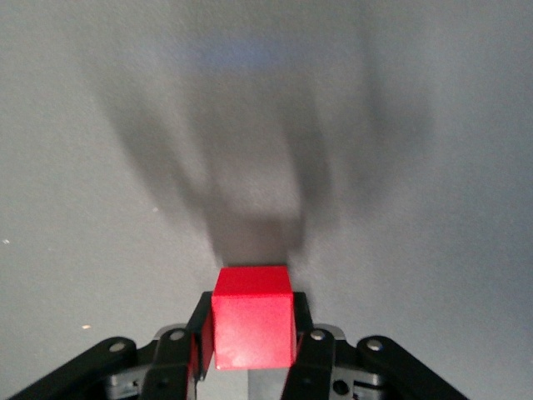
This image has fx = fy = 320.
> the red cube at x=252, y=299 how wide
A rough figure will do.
I'd put it at 0.03m.
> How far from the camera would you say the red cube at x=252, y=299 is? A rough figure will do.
Depth: 0.14m.
